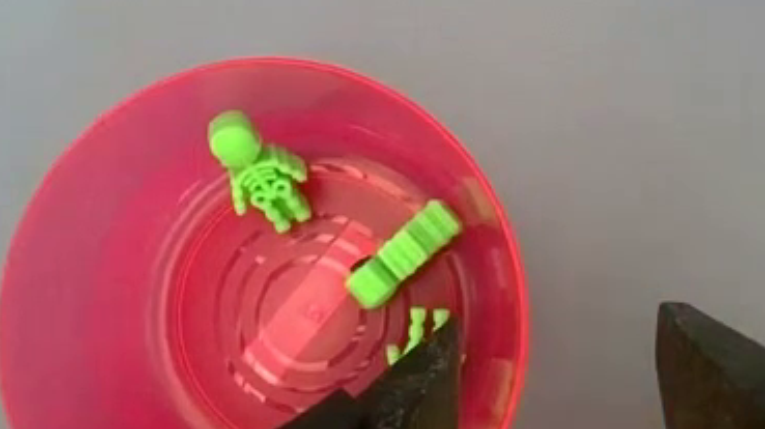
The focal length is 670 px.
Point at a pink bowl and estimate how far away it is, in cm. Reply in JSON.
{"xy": [187, 328], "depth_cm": 18.6}
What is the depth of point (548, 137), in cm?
19.4
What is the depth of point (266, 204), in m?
0.175
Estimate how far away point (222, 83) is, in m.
0.155
